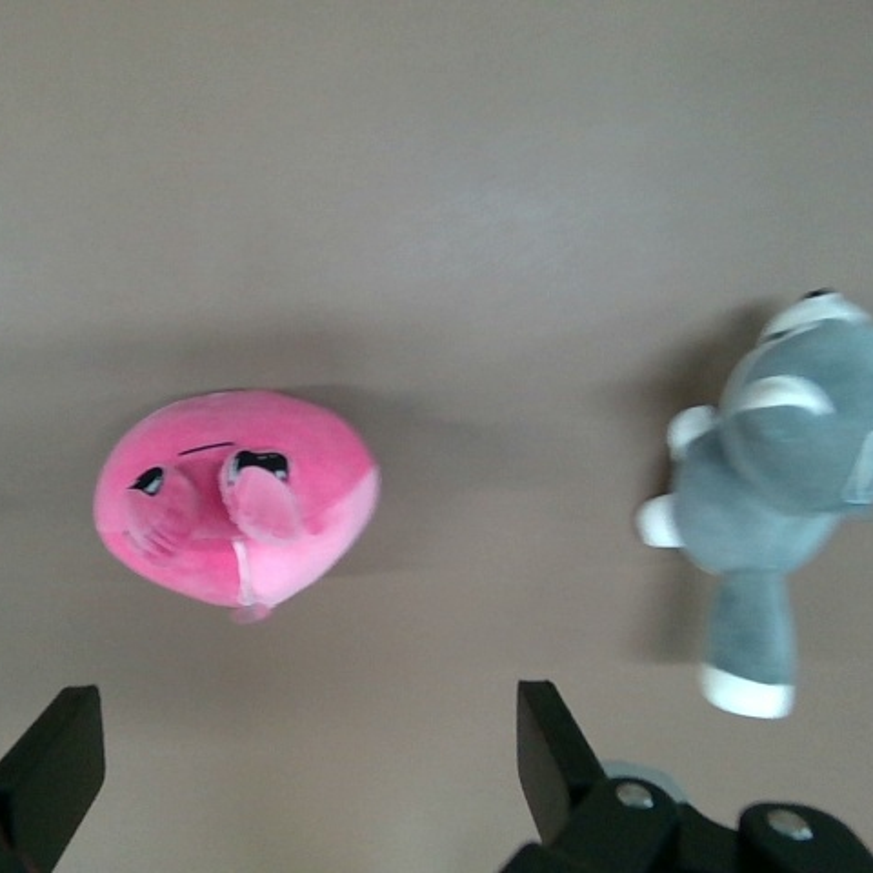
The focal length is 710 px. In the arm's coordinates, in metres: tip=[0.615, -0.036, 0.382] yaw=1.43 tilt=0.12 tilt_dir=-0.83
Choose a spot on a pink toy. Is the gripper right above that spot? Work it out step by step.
Pink toy: at (233, 495)
Going straight down, the gripper lands at: (376, 413)
Error right in the picture: about -0.069 m
Error up in the picture: about -0.013 m
Picture right, in the arm's axes = (cos(yaw), sin(yaw)) = (cos(1.43), sin(1.43)) = (0.140, 0.990)
Picture up, in the arm's axes = (-sin(yaw), cos(yaw)) = (-0.990, 0.140)
Move = error right * picture right + error up * picture up = -0.069 * (0.140, 0.990) + (-0.013) * (-0.990, 0.140) = (0.003, -0.070) m
Goal = tip + move = (0.615, -0.036) + (0.003, -0.070) = (0.618, -0.106) m
Distance to move = sqrt(0.003^2 + (-0.070)^2) = 0.070 m
Lined up (within 0.02 m)? 0.070 >= 0.02, so no
